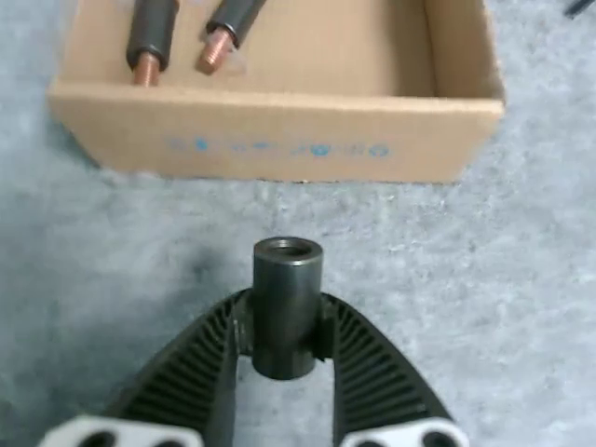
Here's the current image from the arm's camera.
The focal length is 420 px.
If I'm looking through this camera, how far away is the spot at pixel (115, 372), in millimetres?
151 millimetres.
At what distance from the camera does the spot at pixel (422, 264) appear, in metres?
0.169 metres.
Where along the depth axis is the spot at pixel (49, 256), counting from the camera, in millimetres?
166 millimetres.
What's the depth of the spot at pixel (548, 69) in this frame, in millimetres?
214 millimetres.
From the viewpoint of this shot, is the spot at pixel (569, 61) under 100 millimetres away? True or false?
False.
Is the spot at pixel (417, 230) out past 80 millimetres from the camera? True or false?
True.
